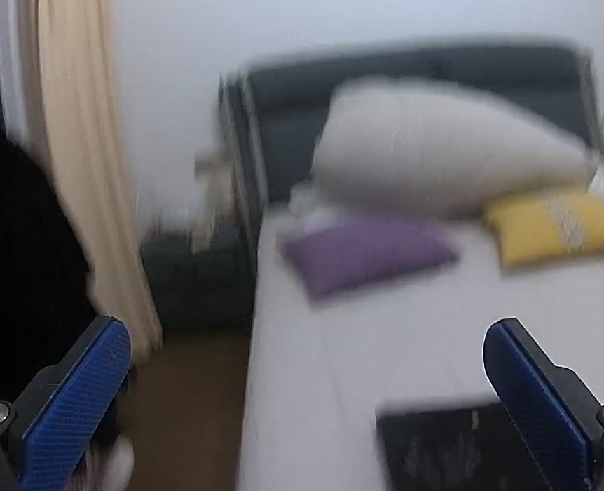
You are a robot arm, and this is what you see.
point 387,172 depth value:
5.1 feet
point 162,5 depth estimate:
6.9 feet
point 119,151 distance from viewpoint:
7.4 feet
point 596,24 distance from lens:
6.7 feet
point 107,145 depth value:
6.9 feet
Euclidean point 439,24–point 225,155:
4.7 feet
